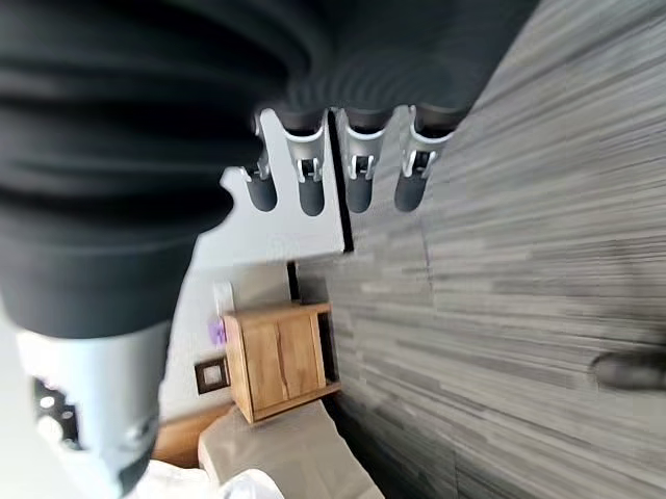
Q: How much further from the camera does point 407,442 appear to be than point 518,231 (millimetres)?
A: 363
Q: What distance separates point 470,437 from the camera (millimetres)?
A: 815
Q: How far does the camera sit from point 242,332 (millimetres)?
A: 1139
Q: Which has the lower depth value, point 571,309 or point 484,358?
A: point 571,309
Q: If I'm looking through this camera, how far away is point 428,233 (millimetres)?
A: 839
